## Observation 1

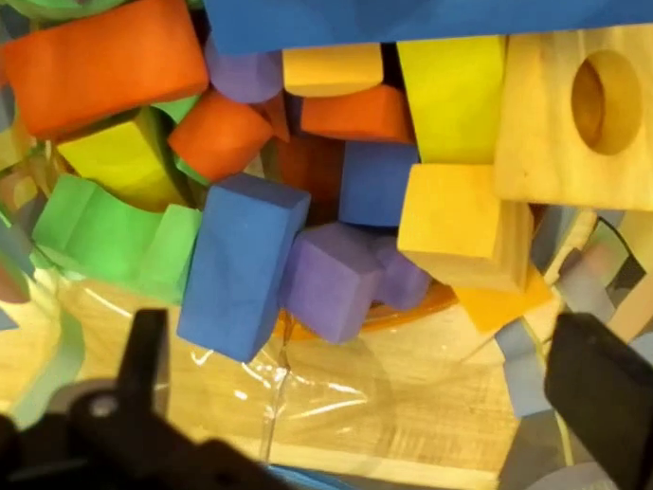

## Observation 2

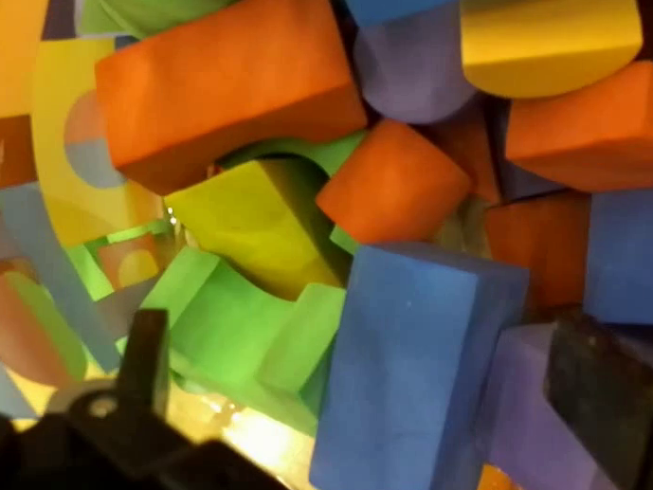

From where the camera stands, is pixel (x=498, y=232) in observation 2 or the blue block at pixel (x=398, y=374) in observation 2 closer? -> The blue block at pixel (x=398, y=374) in observation 2 is closer.
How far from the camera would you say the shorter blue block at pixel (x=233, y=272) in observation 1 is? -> 0.299 meters from the camera.
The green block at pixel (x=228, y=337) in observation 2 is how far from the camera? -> The depth is 0.237 meters.
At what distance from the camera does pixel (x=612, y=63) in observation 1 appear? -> About 0.284 meters from the camera.
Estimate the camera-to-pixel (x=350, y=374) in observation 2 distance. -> Roughly 0.201 meters from the viewpoint.
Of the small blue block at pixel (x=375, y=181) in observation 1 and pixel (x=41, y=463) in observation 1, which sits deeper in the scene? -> The small blue block at pixel (x=375, y=181) in observation 1 sits farther back.
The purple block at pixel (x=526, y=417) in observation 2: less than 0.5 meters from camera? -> yes
